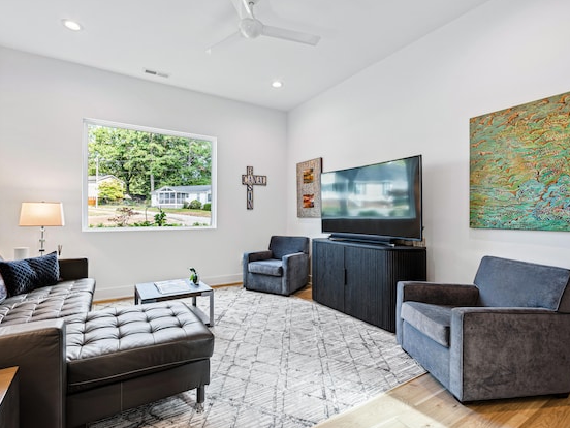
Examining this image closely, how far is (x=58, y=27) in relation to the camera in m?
2.94

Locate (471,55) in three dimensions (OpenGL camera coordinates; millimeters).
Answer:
(1720, 1466, -2796)

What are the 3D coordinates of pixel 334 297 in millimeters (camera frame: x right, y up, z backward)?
(579, -987, -3555)

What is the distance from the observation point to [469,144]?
2785mm

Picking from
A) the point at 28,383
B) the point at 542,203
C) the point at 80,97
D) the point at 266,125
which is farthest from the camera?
the point at 266,125

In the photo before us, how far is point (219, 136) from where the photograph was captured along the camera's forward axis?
479 cm

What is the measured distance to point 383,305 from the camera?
293cm

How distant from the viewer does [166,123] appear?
434 centimetres

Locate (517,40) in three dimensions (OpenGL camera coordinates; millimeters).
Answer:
(1901, 1415, -2482)

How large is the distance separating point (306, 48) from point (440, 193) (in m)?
2.15

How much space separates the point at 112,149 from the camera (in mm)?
4052

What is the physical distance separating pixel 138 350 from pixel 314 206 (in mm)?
3540

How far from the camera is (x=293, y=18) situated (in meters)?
2.87

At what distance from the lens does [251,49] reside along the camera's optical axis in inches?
132

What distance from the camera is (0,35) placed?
3.08 m

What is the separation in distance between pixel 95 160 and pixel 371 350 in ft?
13.2

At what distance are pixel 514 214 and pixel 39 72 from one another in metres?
5.17

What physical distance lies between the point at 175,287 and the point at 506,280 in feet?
9.22

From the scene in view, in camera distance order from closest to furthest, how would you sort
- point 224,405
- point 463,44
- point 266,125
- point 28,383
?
point 28,383 → point 224,405 → point 463,44 → point 266,125

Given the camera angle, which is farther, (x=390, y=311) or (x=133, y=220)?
(x=133, y=220)

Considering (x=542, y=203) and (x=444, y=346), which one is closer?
(x=444, y=346)

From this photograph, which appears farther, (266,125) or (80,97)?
(266,125)

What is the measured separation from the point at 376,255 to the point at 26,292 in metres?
3.21
